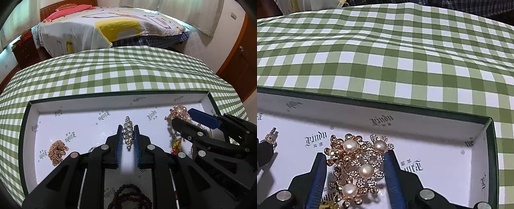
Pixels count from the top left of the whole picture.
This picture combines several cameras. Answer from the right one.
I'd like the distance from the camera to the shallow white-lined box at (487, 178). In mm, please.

Estimated at 106 millimeters.

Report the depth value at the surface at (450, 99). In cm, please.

The camera is 16.8 centimeters from the surface at (450, 99).

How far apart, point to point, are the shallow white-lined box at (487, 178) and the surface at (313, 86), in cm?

The distance is about 16.7 centimeters.

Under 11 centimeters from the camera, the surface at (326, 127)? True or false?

False

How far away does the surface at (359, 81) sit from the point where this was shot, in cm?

Looks like 17.8 centimeters.

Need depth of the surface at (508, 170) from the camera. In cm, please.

Depth: 13.3 centimeters.

